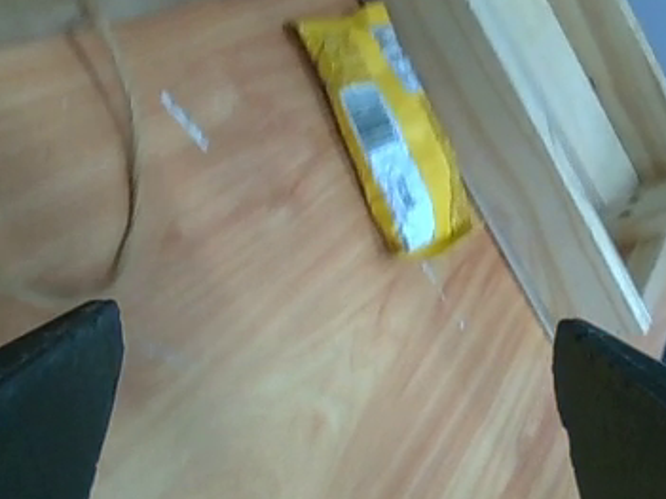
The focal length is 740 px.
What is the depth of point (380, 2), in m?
0.377
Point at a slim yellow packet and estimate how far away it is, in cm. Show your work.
Position in the image: (388, 145)
Edges: (341, 15), (440, 252)
Apparent span = sqrt((440 - 341)^2 + (252 - 15)^2) = 257 px
Real span: about 12.2 cm
Depth = focal length * real span / apparent span = 740 * 12.2 / 257 = 35.1 cm
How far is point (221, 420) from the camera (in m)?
0.254
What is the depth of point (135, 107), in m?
0.267
